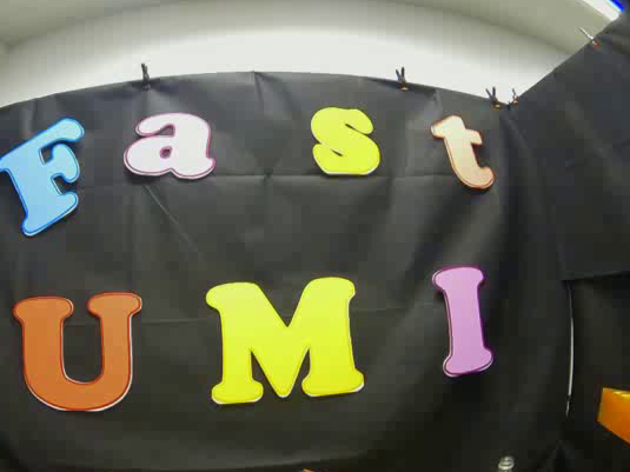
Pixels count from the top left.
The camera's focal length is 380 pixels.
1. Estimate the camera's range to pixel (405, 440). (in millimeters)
Roughly 678 millimeters.
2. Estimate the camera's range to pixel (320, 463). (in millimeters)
Roughly 617 millimeters.
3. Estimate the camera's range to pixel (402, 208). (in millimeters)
Roughly 893 millimeters.
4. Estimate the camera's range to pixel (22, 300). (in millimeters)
Roughly 602 millimeters.
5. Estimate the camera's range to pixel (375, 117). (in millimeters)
Roughly 999 millimeters.
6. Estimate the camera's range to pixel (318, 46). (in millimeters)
Roughly 1079 millimeters.
